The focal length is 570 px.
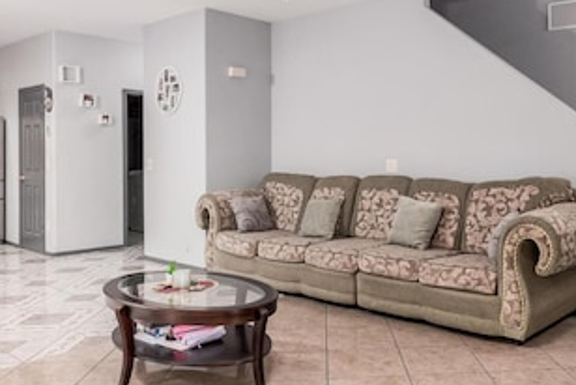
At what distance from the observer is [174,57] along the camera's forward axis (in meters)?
6.16

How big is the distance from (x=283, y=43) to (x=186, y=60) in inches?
40.3

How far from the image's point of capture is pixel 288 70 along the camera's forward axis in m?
6.12

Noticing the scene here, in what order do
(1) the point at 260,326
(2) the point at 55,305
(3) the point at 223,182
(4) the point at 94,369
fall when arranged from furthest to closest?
(3) the point at 223,182 → (2) the point at 55,305 → (4) the point at 94,369 → (1) the point at 260,326

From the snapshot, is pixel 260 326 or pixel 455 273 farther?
pixel 455 273

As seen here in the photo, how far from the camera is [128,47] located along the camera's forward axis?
25.0 ft

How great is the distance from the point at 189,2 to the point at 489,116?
120 inches

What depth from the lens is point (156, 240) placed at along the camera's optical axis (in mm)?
6620

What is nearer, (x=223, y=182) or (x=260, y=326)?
(x=260, y=326)

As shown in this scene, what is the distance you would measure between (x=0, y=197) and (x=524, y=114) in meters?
6.86

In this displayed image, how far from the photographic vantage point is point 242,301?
3135 mm

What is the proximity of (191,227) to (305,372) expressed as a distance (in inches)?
121

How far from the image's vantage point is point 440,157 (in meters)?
4.85

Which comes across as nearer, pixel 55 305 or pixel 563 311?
pixel 563 311

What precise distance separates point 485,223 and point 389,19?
7.09 ft

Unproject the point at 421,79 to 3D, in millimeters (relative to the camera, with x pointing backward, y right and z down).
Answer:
(-4915, 1200, -1013)

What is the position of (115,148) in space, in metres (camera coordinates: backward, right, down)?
(-7.53, -2.09, -0.57)

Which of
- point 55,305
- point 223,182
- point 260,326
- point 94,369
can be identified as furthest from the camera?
point 223,182

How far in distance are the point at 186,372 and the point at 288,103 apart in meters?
3.38

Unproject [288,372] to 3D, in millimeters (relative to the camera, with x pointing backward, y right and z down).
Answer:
(-3345, 28, 1007)

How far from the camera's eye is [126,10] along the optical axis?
5.98 metres

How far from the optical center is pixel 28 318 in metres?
4.70

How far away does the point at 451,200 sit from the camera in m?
4.41
